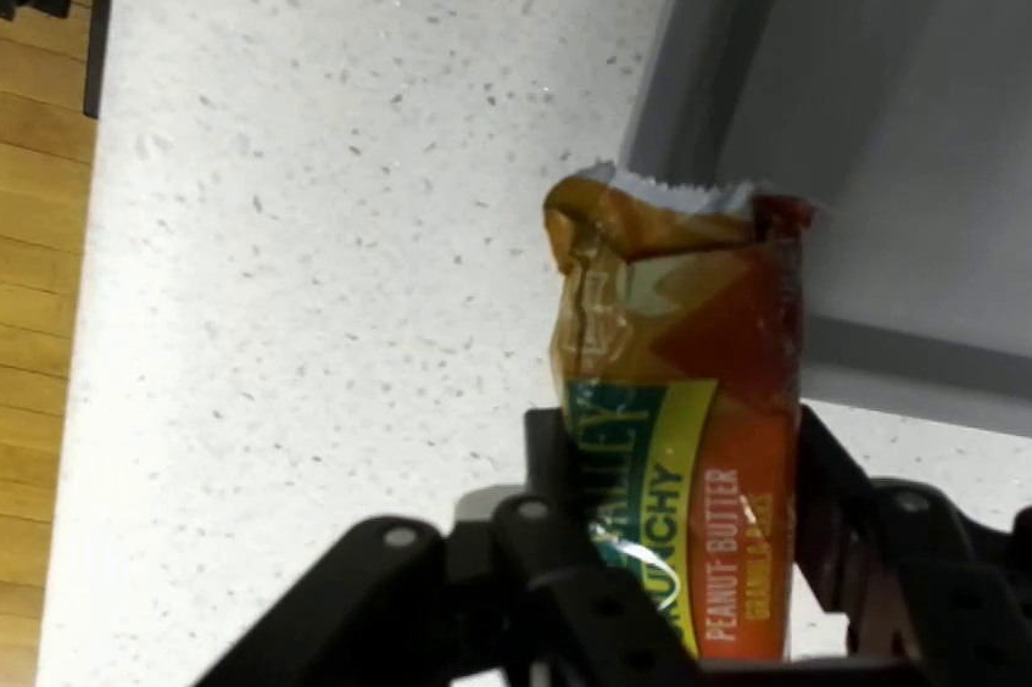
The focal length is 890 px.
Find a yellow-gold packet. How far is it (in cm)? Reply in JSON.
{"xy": [658, 428], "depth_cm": 14.5}
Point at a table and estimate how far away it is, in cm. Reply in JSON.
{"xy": [305, 305], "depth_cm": 24.3}
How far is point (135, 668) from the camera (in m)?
0.29
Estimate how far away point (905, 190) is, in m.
0.24
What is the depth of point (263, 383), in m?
0.25
